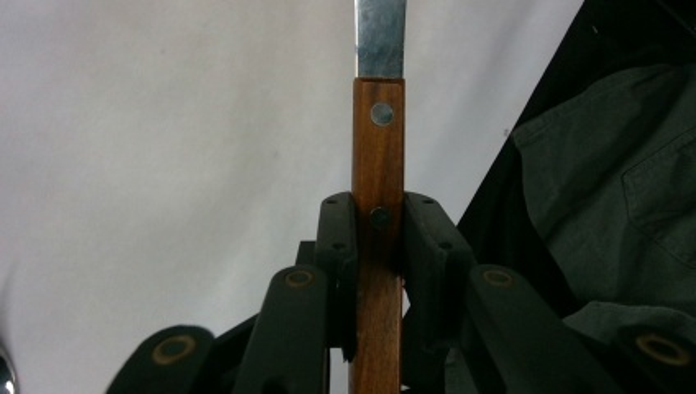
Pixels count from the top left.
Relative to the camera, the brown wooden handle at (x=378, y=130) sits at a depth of 0.080 meters.
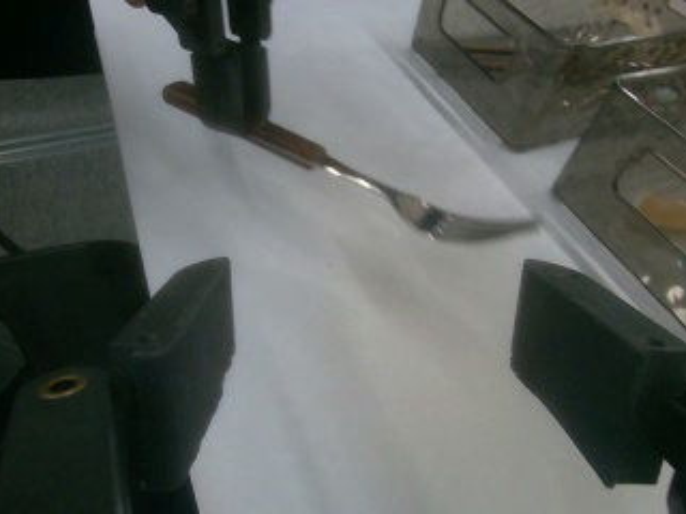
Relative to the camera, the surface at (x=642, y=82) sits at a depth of 0.253 meters.
